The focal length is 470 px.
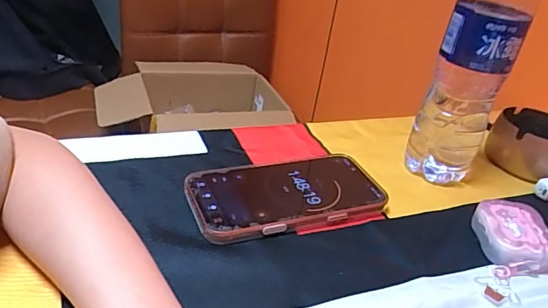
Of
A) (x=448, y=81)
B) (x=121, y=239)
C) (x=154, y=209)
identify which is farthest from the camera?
(x=448, y=81)

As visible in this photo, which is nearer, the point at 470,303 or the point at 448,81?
the point at 470,303

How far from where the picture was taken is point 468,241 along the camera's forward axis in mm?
398

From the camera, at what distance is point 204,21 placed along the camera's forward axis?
1236mm

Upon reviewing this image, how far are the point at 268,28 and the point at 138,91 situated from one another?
0.448m

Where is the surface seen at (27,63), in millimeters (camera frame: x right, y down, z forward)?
(-644, -236, 1218)

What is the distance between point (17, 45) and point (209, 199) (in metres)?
1.074

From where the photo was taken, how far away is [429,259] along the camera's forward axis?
364 mm

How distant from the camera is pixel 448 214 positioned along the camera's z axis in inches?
16.87

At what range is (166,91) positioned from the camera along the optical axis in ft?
3.703

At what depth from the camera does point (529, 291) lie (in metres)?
0.354

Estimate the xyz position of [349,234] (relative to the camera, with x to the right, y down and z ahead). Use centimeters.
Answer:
(6.1, 6.6, 38.3)

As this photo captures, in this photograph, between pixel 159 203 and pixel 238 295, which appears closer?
pixel 238 295

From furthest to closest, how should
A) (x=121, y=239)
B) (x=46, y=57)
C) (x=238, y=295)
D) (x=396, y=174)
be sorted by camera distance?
(x=46, y=57) > (x=396, y=174) > (x=238, y=295) > (x=121, y=239)

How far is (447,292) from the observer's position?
0.340 m

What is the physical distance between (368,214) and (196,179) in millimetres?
148

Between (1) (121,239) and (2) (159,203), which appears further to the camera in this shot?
(2) (159,203)

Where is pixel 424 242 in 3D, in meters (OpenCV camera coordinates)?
(0.122, 0.072, 0.384)

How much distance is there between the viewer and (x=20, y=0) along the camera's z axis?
1120mm

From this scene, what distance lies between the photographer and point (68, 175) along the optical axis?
0.309m

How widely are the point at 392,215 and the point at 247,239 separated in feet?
0.453

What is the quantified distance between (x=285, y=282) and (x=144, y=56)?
0.994m

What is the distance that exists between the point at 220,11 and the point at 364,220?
0.971m
